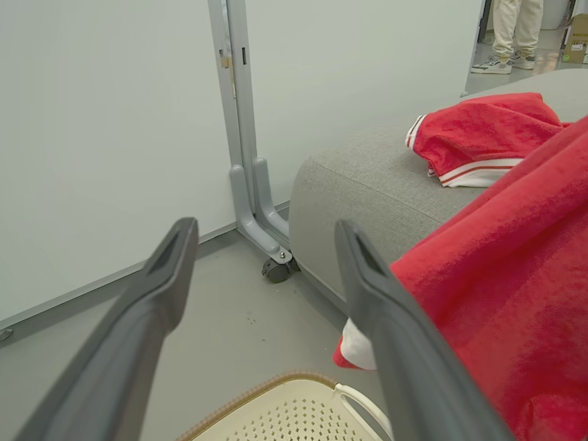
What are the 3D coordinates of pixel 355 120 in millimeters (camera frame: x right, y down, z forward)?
(181, -301, 1044)

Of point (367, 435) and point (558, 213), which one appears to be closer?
point (558, 213)

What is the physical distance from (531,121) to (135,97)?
62.7cm

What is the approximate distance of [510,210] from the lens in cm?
15.5

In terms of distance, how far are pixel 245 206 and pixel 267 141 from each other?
0.571ft

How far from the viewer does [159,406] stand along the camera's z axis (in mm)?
569

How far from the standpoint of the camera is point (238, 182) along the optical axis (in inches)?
33.43

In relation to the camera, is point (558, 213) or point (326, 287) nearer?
point (558, 213)

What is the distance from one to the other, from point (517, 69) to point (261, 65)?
257.5cm

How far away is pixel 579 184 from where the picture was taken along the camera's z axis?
14.4 cm

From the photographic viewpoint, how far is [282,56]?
797 mm

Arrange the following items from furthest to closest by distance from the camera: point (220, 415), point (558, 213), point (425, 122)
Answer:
point (425, 122) → point (220, 415) → point (558, 213)

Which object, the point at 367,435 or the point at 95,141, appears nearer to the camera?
the point at 367,435

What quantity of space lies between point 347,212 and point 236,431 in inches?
13.52

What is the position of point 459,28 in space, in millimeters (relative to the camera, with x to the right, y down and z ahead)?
(559, -652, 1191)

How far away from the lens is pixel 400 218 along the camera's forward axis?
48.6cm

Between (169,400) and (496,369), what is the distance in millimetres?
559

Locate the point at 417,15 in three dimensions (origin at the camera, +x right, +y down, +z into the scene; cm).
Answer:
(36.4, -61.0, 103.1)

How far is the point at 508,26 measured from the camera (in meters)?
2.250

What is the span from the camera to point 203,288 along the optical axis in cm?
80.7

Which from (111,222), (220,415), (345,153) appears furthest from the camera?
(111,222)

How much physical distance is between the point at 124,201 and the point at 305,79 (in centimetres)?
52.9

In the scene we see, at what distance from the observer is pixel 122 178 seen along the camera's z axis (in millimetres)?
673
